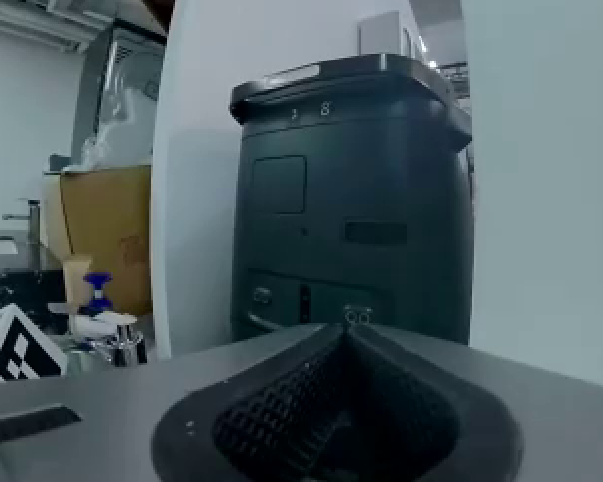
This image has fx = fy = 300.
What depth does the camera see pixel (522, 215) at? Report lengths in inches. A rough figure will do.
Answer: 5 inches, roughly.
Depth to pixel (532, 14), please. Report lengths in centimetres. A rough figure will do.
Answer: About 11 centimetres.
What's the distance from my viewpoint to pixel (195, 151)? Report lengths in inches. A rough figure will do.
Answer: Looks like 33 inches.
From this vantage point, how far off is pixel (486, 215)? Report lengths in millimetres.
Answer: Somewhere near 149 millimetres.
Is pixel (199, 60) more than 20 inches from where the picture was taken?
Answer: Yes
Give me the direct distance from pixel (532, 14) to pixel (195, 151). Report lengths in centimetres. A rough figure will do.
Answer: Around 86 centimetres, point to point.
